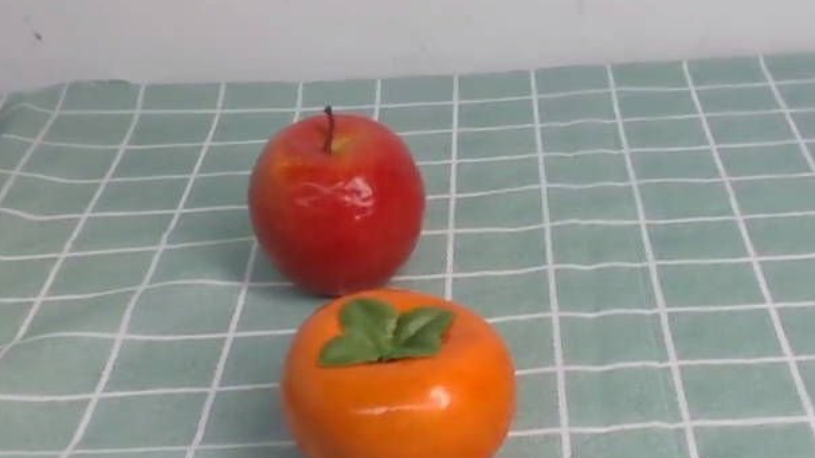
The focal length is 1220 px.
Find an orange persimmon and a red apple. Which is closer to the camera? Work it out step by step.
Orange persimmon: pixel (399, 371), depth ~ 41.4 cm
Red apple: pixel (333, 186), depth ~ 52.3 cm
Depths: 41.4 < 52.3
Closer: orange persimmon
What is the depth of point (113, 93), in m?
0.79
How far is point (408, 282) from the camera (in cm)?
57.6
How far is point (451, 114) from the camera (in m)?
0.74
